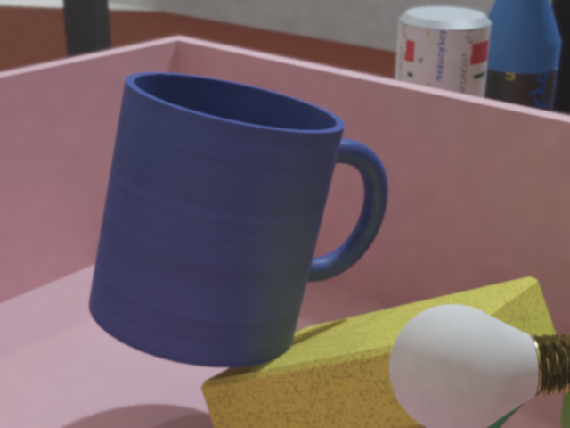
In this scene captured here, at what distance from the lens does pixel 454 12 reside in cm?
51.8

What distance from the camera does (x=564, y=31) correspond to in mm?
1762

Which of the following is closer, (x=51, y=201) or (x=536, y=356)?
(x=536, y=356)

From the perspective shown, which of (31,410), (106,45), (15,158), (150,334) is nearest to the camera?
(150,334)

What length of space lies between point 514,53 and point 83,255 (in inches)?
11.16

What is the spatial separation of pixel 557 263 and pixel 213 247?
0.172 m

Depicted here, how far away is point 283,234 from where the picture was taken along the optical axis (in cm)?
30.1

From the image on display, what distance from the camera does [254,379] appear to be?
31.1 cm

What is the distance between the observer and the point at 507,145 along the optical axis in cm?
38.7

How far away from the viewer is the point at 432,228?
0.427m

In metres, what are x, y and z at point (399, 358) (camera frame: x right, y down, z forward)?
(0.031, 0.039, 0.238)

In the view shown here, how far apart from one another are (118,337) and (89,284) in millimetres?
176

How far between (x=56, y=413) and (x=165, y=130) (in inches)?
5.98

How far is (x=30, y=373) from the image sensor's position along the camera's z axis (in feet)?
1.316

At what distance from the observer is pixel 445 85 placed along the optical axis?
1.650 feet

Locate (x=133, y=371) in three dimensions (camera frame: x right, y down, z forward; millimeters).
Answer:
(-69, 72, 403)

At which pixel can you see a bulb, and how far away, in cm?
(472, 367), 22.7 cm
